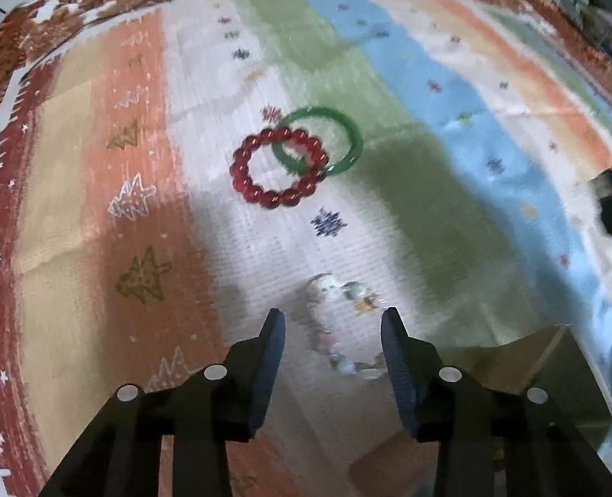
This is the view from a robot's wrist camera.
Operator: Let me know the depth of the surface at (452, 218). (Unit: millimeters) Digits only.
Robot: 220
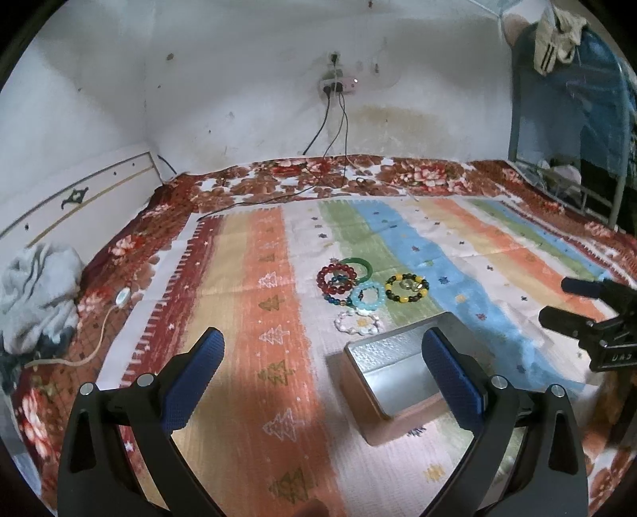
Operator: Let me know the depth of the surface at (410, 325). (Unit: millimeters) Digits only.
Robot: 259
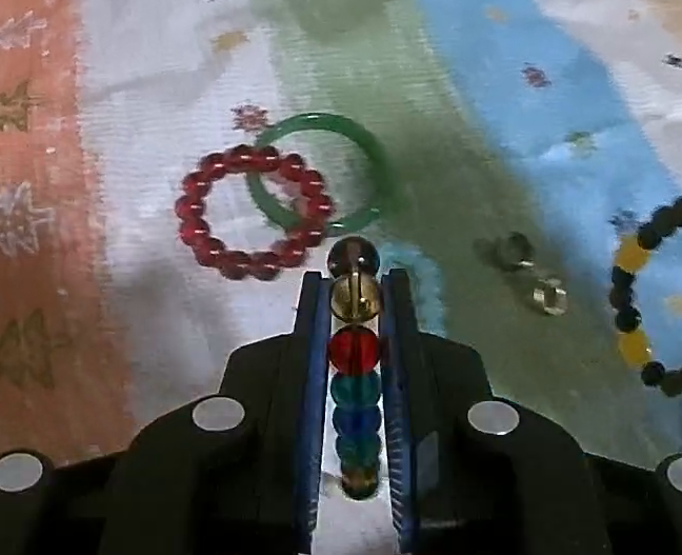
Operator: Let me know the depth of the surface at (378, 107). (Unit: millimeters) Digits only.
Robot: 362
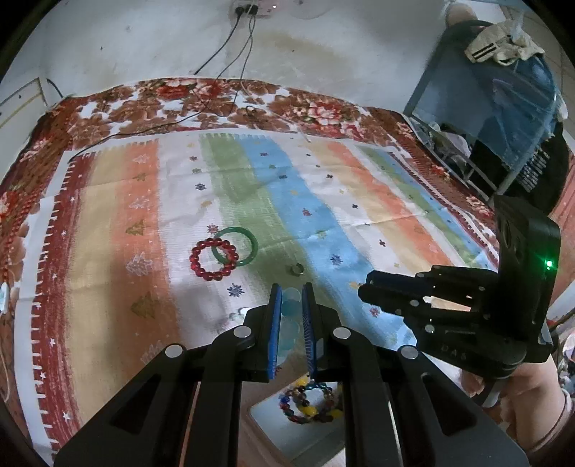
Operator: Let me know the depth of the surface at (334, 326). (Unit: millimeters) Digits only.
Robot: 83
